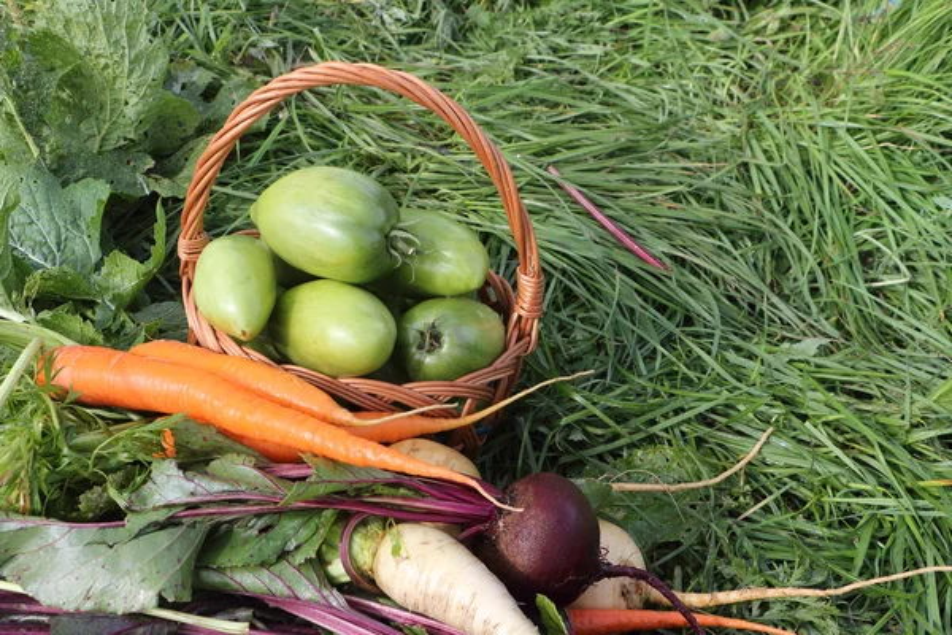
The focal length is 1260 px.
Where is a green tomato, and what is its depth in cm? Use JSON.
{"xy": [329, 224], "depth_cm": 71.2}
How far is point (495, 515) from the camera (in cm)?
67.0
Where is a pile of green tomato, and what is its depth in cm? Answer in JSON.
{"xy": [351, 281], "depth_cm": 73.3}
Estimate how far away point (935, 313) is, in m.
0.932
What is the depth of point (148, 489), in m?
0.645
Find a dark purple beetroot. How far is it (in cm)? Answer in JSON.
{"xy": [545, 540], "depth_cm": 64.1}
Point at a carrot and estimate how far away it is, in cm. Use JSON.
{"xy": [219, 407], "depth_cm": 69.8}
